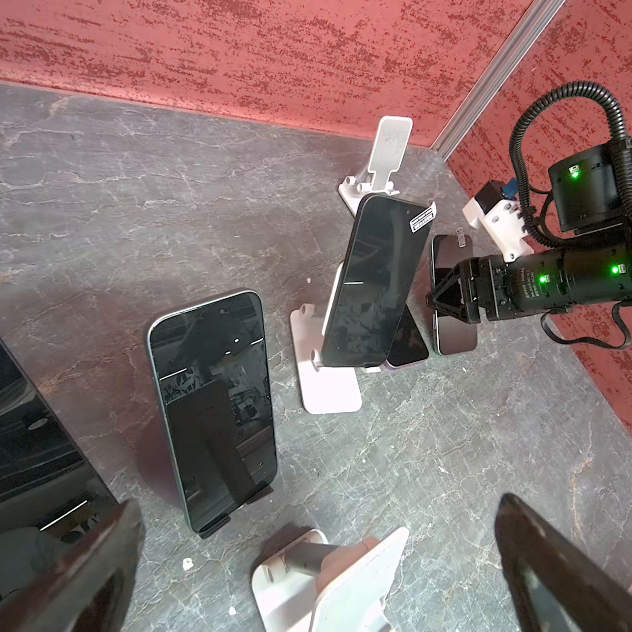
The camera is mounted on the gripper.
Q1. You're looking through the wrist camera. How would you move to aim straight at the white stand near (x=297, y=604) in cm?
A1. 1.6 to the left; 21.0 down

Q2. Measure the gap from the fingertips to the dark phone near (x=455, y=336). Give it in cm. Just the number.
A2. 40.6

Q3. Is the gripper going to be short of the white stand near (x=297, y=604) even after moving 13 cm in the direction it points? (yes/no)
A3. no

